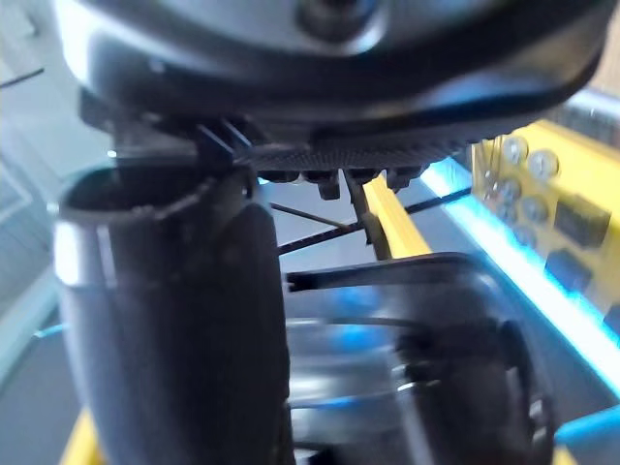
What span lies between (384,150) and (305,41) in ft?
0.100

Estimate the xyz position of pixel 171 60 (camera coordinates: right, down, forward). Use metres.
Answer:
(-0.025, -0.031, 0.050)

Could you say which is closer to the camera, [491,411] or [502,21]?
[502,21]

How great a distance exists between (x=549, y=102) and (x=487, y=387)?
0.278 ft

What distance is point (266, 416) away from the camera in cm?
6.8

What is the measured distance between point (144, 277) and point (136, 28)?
0.130ft

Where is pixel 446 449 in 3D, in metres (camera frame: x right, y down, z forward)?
(0.041, 0.067, 0.093)

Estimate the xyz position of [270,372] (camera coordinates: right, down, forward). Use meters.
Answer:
(-0.011, 0.030, 0.067)

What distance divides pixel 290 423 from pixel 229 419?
0.030m

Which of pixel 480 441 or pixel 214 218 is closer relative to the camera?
pixel 214 218

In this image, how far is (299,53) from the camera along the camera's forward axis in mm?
49

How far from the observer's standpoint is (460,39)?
0.158 feet

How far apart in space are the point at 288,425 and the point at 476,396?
0.062m

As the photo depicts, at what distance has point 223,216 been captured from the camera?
5.3 centimetres

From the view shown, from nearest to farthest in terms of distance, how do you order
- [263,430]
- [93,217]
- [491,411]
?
1. [93,217]
2. [263,430]
3. [491,411]

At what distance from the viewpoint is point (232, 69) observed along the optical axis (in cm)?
5.0

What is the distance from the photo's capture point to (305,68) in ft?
0.165

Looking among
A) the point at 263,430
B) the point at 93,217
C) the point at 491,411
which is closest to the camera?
the point at 93,217

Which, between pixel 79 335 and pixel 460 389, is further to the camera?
pixel 460 389

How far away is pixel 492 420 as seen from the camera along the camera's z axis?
9.2cm

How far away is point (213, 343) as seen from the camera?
0.053 meters

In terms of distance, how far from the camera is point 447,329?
4.20 inches

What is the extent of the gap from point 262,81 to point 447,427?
110mm
